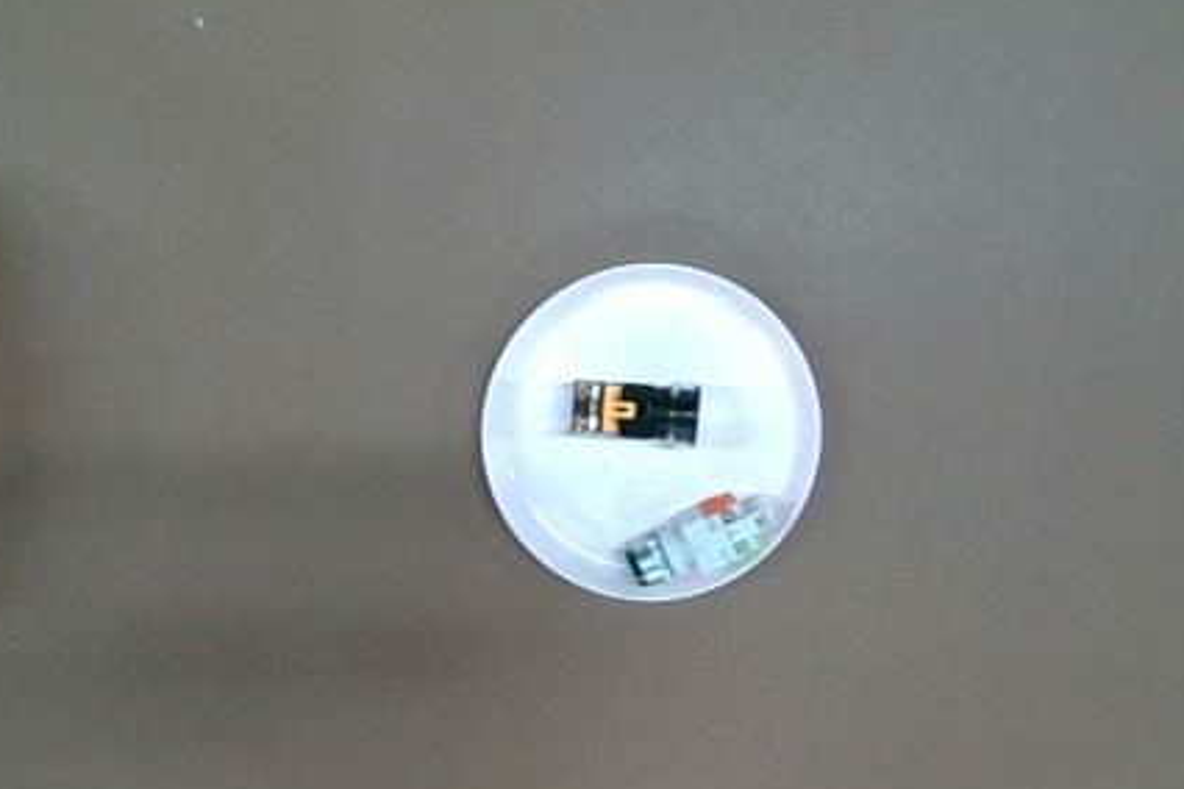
With respect to the orange switch at x=635, y=409, what is the relative position of the small white plate at x=557, y=479 along the camera's left/right, up/down and forward/back axes? Round it.

4 centimeters to the left, 3 centimeters down, 4 centimeters forward.

Would the small white plate at x=557, y=479 be narrow enough to fit between fingers spread 10 centimeters apart?

No.

